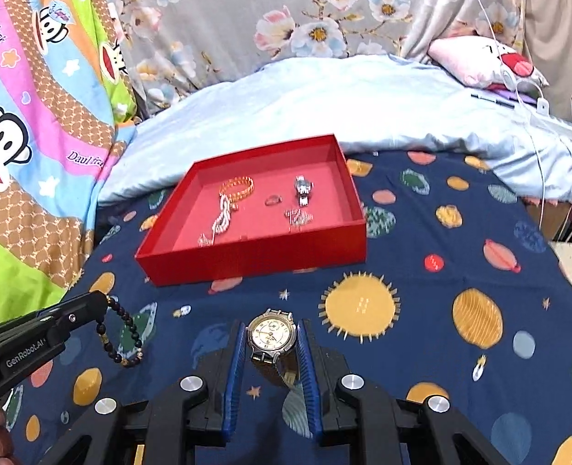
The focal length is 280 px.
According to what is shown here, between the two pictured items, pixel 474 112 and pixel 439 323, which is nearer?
pixel 439 323

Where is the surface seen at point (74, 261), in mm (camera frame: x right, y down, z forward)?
(-384, 44, 413)

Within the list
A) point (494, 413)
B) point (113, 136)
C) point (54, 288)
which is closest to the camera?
point (494, 413)

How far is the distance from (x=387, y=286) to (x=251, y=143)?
37.2cm

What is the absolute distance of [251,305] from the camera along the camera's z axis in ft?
0.846

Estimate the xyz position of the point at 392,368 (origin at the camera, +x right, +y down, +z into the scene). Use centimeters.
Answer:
(8.1, 9.9, 18.5)

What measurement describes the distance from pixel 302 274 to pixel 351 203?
0.342ft

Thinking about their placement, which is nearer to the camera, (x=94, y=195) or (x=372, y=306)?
(x=372, y=306)

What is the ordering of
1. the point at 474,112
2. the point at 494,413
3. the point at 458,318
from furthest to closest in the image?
the point at 474,112
the point at 458,318
the point at 494,413

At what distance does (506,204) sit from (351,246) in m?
0.243

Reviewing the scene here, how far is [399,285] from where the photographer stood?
240 millimetres

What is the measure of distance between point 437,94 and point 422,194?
0.511 meters

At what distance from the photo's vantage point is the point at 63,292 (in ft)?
1.269

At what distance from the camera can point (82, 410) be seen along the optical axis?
18.6 centimetres

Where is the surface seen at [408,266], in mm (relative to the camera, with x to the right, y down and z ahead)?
(118, 31, 255)

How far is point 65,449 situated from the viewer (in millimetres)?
37

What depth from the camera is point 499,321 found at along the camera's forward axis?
18.6 centimetres

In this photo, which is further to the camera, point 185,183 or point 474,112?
point 474,112

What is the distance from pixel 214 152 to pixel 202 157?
25mm

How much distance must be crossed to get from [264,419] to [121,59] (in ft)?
4.056

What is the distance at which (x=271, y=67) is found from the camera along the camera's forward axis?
3.415ft

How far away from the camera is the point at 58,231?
44.2 cm

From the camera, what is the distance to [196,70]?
41.60 inches
